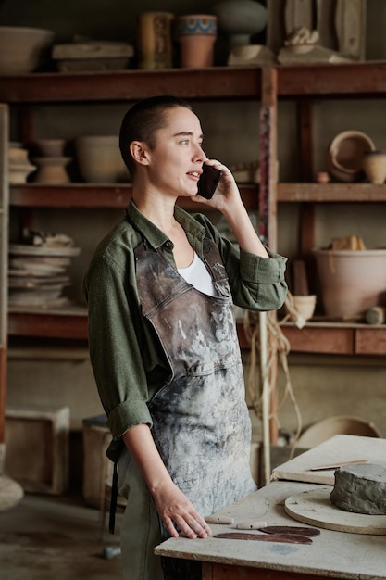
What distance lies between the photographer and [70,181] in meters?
5.70

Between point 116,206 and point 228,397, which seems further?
point 116,206

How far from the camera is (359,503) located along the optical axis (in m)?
1.91

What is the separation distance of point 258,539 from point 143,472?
1.01 feet

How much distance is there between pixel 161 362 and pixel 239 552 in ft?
1.63

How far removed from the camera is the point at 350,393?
5352 mm

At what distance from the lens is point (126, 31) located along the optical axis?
5.55 m

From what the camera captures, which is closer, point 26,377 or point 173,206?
point 173,206

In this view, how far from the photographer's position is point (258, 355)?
5.15 m

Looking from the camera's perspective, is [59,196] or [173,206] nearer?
[173,206]

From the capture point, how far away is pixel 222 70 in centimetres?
491

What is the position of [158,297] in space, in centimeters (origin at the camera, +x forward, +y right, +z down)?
(209, -8, 2)

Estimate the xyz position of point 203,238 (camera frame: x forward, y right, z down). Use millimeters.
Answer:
(2291, 25, -125)

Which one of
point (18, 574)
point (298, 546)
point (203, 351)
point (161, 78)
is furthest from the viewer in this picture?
point (161, 78)

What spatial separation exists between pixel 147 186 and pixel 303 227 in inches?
128

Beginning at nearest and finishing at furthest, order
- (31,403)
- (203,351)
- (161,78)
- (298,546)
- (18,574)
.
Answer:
(298,546) → (203,351) → (18,574) → (161,78) → (31,403)

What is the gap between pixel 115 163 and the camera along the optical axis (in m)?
5.34

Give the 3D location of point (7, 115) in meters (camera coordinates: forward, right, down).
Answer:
(5.07, -1.00, -0.94)

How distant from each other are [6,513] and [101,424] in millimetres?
706

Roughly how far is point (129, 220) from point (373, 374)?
341 centimetres

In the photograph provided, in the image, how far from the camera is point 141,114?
7.11ft

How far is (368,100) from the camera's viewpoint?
5199 millimetres

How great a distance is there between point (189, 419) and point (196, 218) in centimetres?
54
